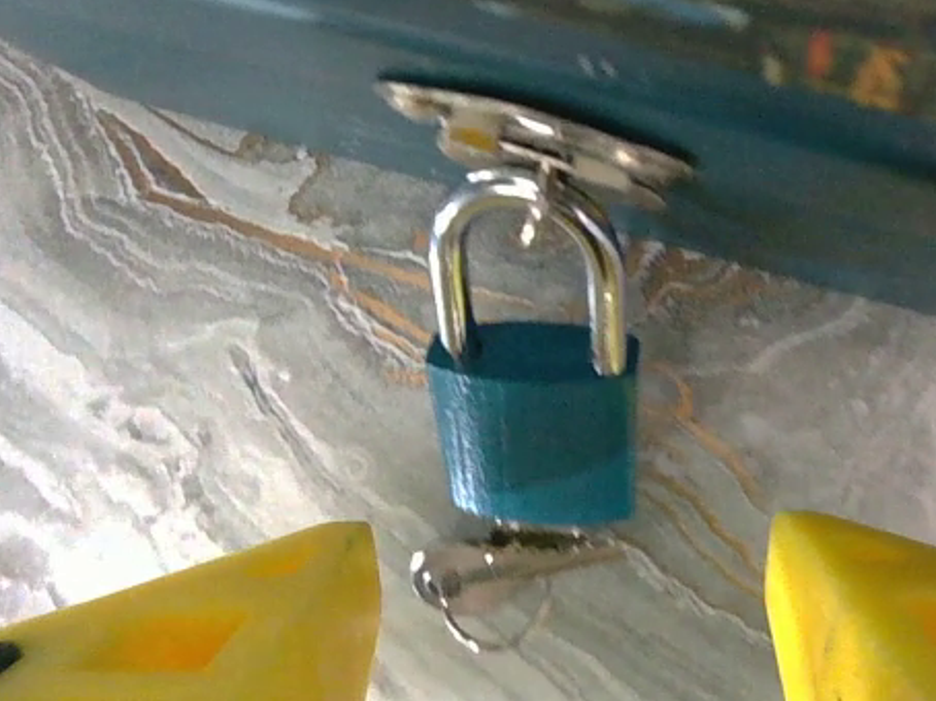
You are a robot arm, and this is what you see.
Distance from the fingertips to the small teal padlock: 0.7 inches.
